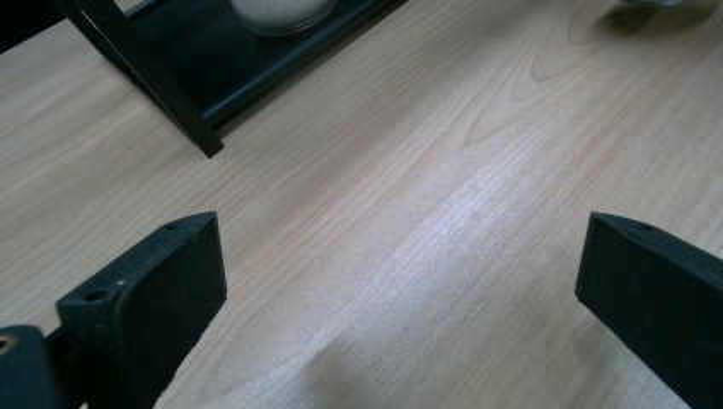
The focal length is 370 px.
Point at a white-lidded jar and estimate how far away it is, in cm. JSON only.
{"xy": [277, 21], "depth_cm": 20.4}
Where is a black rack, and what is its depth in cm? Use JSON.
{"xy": [202, 63], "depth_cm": 21.9}
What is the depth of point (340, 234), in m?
0.139
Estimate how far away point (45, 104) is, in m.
0.271
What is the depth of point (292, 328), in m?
0.121
